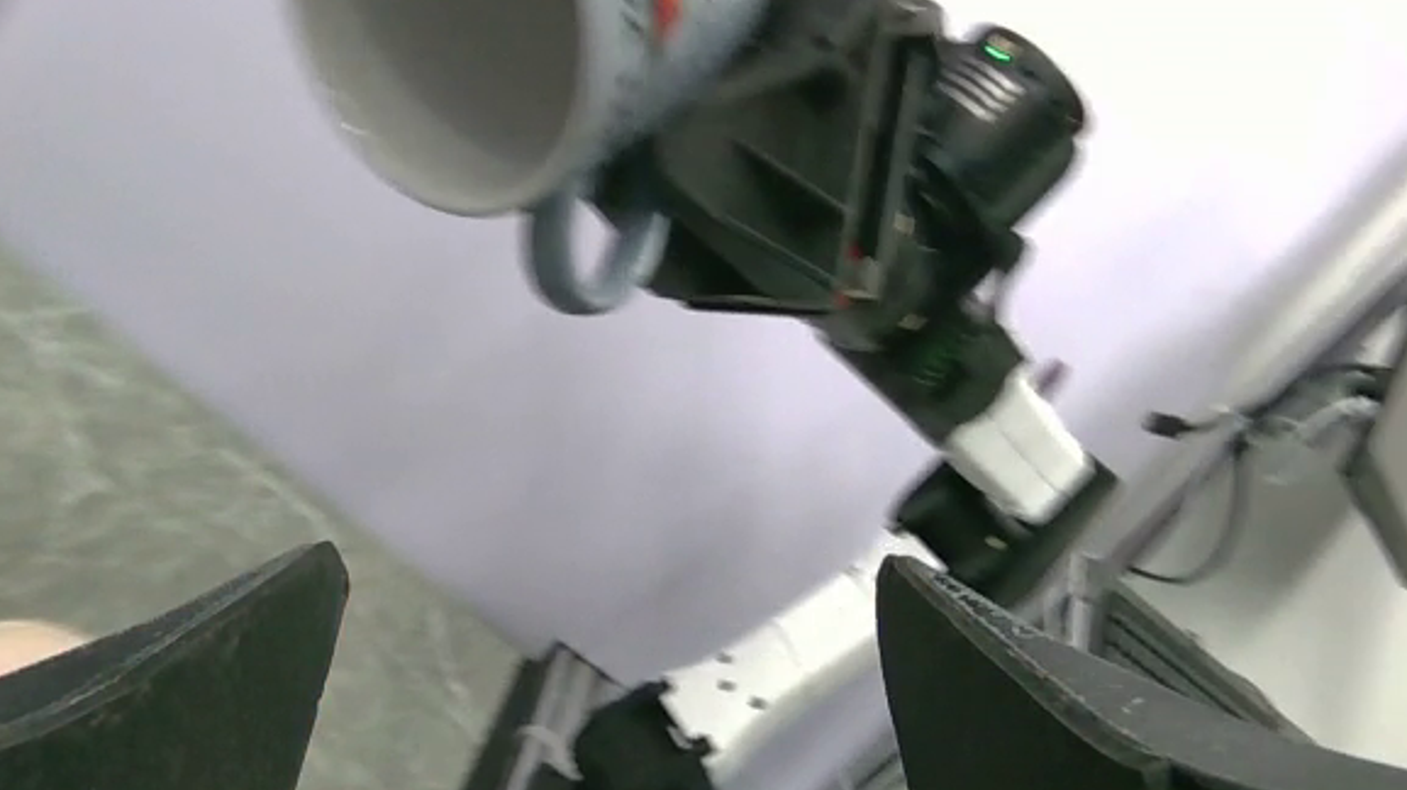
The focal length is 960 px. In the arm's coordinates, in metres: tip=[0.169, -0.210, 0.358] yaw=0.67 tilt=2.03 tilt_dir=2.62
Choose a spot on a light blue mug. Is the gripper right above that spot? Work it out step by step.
Light blue mug: at (505, 23)
Where the gripper would land: below the picture
Offset right in the picture ≈ -0.067 m
Offset up in the picture ≈ 0.051 m
Picture right, in the arm's axes = (cos(yaw), sin(yaw)) = (cos(0.67), sin(0.67)) = (0.784, 0.621)
Picture up, in the arm's axes = (-sin(yaw), cos(yaw)) = (-0.621, 0.784)
Move = offset right × picture right + offset up × picture up = -0.067 × (0.784, 0.621) + 0.051 × (-0.621, 0.784) = (-0.084, -0.002) m
Goal = tip + move = (0.169, -0.210) + (-0.084, -0.002) = (0.085, -0.212) m
Length of the move = √((-0.084)² + (-0.002)²) = 0.084 m
Lined up (within 0.02 m)? 0.084 ≥ 0.02, so no
